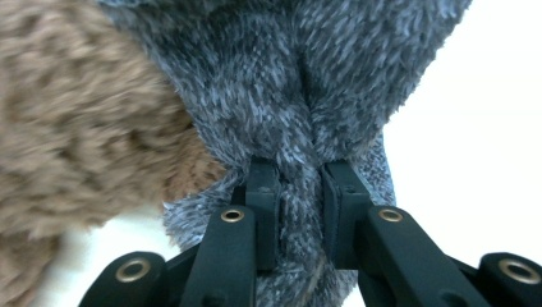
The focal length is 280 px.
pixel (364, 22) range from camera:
7.3 cm
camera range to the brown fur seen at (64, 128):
8.1 cm
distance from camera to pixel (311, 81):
8.2 cm
